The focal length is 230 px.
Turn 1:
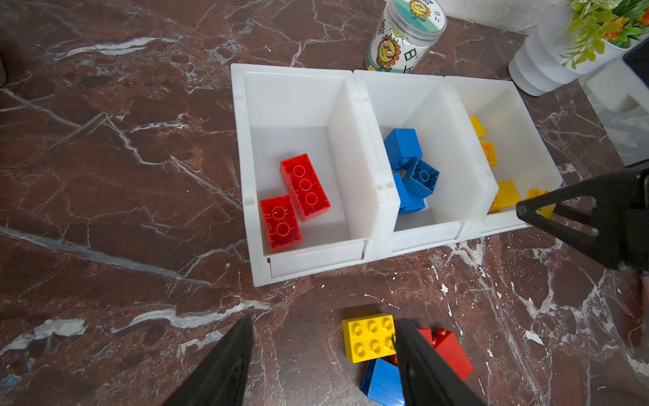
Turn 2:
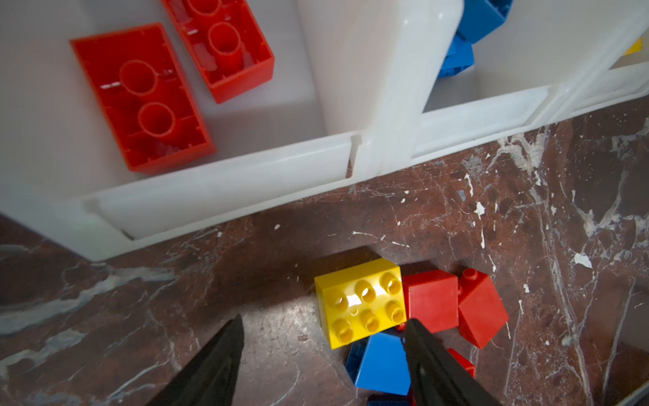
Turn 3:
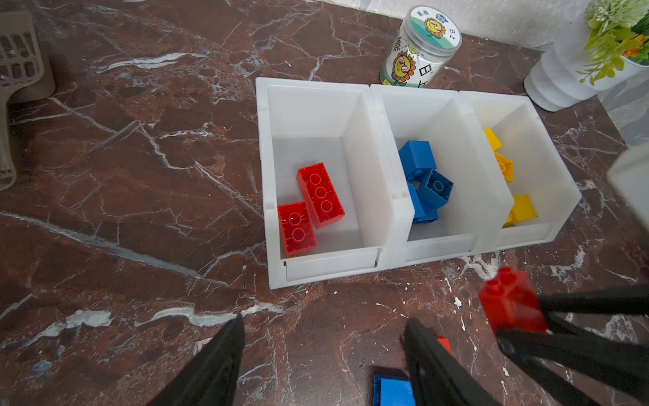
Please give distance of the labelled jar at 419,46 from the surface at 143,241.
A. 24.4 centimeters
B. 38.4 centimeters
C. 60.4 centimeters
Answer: B
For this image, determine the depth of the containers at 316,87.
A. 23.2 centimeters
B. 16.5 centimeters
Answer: A
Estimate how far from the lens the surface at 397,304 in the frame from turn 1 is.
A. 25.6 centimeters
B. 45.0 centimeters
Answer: A
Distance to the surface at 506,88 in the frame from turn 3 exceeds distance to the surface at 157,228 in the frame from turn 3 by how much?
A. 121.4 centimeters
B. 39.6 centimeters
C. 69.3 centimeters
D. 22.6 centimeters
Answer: D
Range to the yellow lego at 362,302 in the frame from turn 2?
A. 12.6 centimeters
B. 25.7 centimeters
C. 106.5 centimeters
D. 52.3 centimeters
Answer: A
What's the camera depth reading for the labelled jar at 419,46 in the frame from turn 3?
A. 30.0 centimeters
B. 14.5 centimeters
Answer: A
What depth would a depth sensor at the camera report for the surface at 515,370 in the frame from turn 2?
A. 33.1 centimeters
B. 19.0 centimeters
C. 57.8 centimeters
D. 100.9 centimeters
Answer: B
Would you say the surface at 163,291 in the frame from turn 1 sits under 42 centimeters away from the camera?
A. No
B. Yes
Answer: B
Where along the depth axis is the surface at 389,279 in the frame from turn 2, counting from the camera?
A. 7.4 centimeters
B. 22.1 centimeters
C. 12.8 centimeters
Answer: C
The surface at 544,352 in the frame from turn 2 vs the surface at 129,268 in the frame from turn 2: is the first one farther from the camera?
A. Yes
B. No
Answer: A
